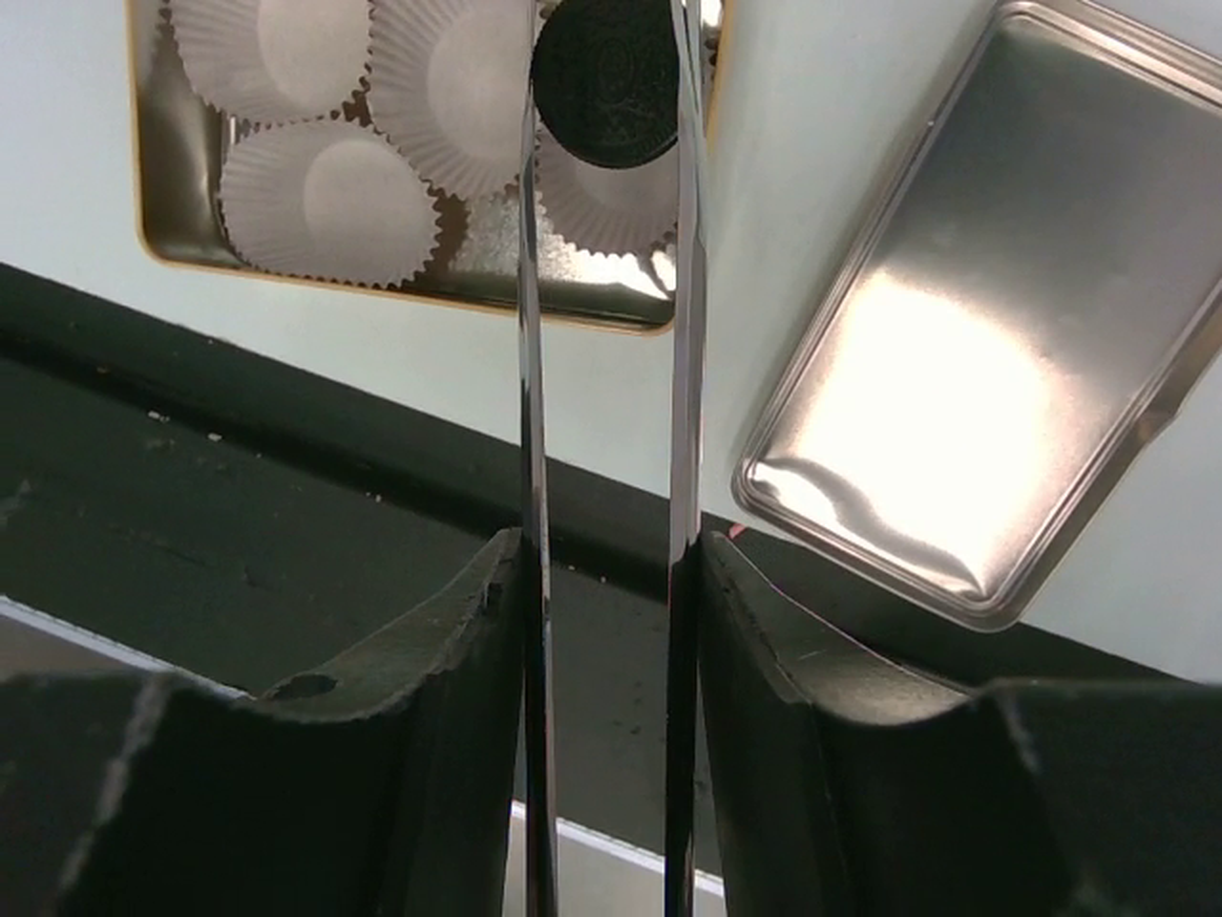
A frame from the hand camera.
width of the paper cup at pixel <319, 199> less than 6.9cm?
a. Yes
b. No
a. Yes
When the paper cup at pixel <319, 199> is moved to the tray at pixel <1016, 325>, does it go right or left in the photo?
a. right
b. left
a. right
